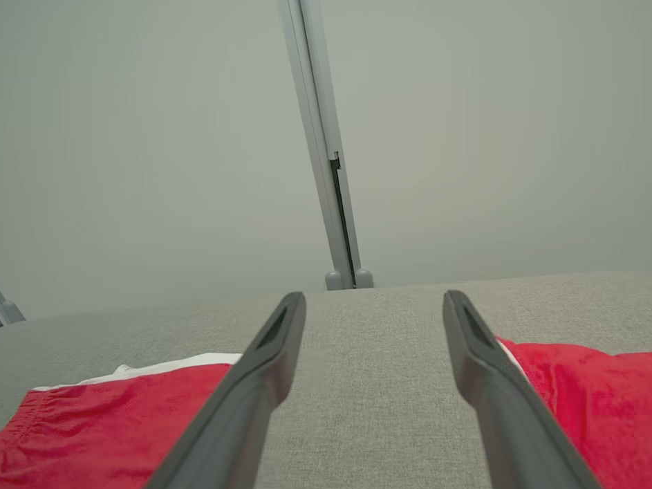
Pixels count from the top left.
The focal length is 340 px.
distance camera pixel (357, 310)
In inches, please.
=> 15.3 in.
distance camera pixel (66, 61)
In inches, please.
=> 26.8 in.
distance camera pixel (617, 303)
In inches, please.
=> 11.8 in.
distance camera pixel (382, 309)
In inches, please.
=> 15.0 in.
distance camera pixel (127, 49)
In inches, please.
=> 25.9 in.
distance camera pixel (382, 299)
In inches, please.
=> 16.0 in.
